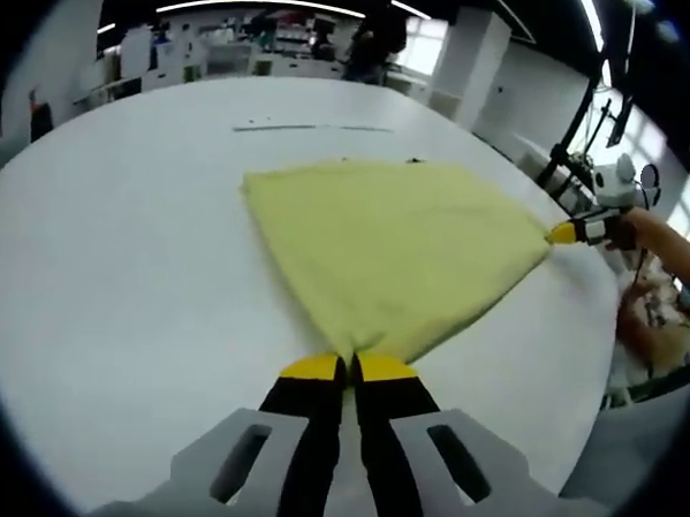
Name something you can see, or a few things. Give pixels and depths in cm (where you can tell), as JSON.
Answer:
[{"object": "round white table", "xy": [118, 267]}, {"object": "pale yellow cloth garment", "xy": [394, 250], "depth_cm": 18.2}]

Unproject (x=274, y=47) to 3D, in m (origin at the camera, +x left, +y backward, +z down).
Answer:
(1.490, -3.529, -4.380)

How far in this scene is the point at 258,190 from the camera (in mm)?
210

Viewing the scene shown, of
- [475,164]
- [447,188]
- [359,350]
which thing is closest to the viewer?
[359,350]

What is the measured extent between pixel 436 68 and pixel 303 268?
199.01 inches

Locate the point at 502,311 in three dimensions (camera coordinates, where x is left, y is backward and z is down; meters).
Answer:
(-0.138, -0.179, 0.048)

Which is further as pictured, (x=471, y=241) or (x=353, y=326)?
(x=471, y=241)

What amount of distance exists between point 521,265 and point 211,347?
29.1 centimetres

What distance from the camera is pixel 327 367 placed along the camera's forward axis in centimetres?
10.0

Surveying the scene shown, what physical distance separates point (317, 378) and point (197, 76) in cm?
232.5

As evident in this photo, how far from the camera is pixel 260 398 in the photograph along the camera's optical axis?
0.353ft

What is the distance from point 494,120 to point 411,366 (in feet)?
17.425

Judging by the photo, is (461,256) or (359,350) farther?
(461,256)

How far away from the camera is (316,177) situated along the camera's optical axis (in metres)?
0.233

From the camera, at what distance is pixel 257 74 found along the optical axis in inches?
61.45

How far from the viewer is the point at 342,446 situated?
9.8 cm

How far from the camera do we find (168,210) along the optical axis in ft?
0.581

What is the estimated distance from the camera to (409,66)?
3.889m
